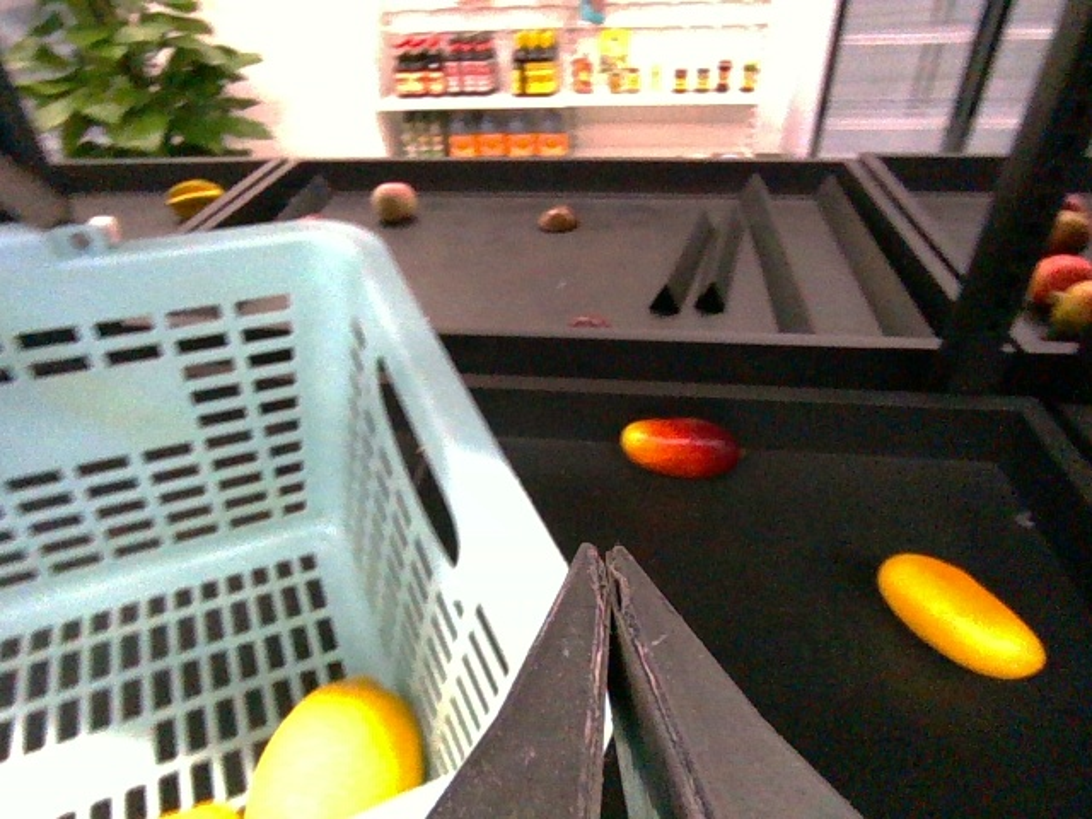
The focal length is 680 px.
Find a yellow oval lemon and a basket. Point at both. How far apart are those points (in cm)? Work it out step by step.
Yellow oval lemon: at (942, 604), depth ≈ 53.1 cm
Basket: at (222, 545), depth ≈ 40.0 cm
Difference in the image plane ≈ 50.9 cm
Depth difference = 53.1 - 40.0 = 13.1 cm
Distance = √(difference in the image plane² + depth difference²) = √(50.9² + 13.1²) = 52.6 cm
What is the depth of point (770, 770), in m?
0.06
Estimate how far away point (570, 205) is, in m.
1.39
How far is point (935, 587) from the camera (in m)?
0.54
